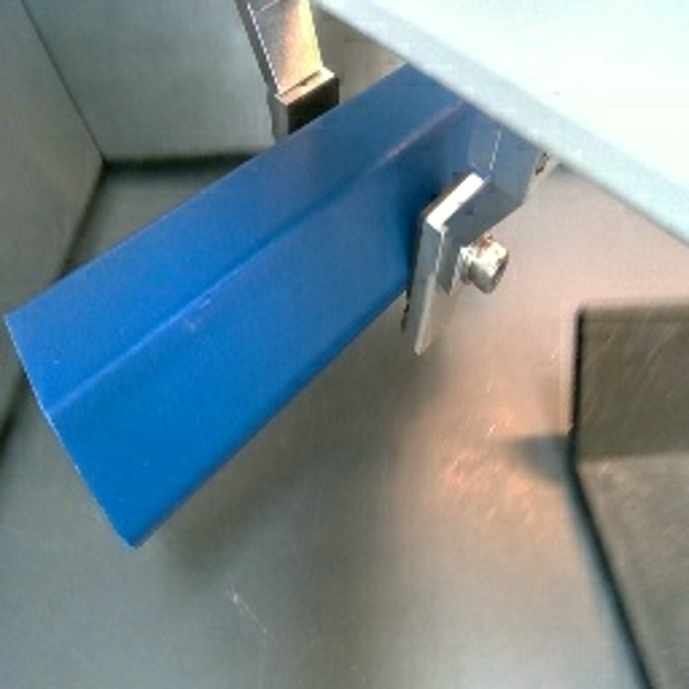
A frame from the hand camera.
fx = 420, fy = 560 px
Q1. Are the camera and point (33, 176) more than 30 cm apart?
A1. no

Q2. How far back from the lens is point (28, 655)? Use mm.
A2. 121 mm

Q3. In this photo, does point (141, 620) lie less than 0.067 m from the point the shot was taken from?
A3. no

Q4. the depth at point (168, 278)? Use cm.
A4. 10.1 cm

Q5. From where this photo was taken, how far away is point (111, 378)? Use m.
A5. 0.089 m

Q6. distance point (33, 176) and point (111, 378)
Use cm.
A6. 14.8 cm

